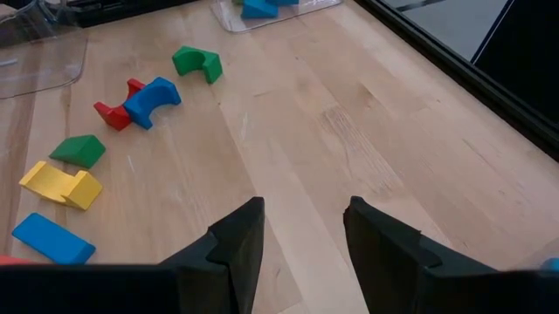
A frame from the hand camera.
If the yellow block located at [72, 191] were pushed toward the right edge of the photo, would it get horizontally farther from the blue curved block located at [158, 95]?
no
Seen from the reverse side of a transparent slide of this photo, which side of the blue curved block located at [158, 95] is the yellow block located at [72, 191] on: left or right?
right
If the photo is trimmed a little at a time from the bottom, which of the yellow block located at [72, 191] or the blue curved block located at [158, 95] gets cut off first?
the yellow block
